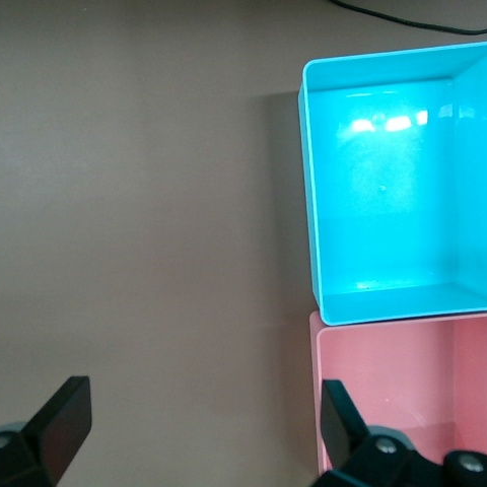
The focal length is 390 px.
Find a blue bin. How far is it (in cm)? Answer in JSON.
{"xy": [407, 129], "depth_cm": 56.0}
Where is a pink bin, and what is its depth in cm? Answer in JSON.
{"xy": [425, 377], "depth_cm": 60.3}
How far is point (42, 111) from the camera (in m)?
0.56
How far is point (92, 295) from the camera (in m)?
0.59
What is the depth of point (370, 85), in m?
0.55
